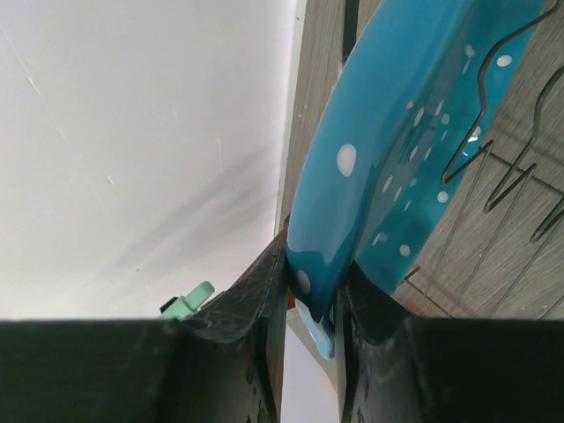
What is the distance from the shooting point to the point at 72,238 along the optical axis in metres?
0.445

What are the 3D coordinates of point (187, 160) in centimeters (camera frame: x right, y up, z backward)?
(-11.1, 6.0, -46.5)

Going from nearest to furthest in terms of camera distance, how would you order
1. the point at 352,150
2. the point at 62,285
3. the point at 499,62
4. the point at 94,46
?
1. the point at 352,150
2. the point at 499,62
3. the point at 94,46
4. the point at 62,285

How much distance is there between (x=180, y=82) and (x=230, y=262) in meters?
0.419

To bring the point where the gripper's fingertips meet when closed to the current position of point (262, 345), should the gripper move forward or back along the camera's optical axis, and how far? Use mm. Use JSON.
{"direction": "back", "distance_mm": 61}

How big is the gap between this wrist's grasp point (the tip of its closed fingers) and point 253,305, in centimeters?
6.3

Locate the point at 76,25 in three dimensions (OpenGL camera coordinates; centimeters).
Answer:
(-14.9, 13.6, -29.0)

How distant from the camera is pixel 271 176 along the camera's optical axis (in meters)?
0.603

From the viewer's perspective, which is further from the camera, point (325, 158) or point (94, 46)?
point (94, 46)

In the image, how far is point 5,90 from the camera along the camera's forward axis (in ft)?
0.973

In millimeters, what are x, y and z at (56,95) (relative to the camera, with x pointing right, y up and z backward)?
(-178, 92, -320)

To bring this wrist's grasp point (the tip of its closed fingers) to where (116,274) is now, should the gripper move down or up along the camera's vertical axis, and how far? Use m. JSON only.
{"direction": "down", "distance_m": 0.069}

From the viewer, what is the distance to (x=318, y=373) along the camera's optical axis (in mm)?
985

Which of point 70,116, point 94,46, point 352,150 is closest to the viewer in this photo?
point 352,150

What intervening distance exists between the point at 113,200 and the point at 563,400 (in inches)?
18.21

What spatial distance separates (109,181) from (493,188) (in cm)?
37.0

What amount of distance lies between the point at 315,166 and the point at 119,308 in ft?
1.958

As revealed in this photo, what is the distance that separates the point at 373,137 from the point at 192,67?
1.069 ft

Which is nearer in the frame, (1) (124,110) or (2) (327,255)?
(2) (327,255)

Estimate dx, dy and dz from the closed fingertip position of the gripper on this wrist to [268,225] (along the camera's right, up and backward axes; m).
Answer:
(-0.035, -0.008, -0.570)

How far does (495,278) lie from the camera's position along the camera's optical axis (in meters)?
0.321

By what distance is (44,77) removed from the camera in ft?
1.000

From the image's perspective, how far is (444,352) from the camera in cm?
3.6

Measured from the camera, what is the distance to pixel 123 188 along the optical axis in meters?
0.437

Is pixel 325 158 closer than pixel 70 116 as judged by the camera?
Yes

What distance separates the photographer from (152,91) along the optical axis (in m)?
0.368

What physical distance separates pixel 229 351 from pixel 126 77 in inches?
13.43
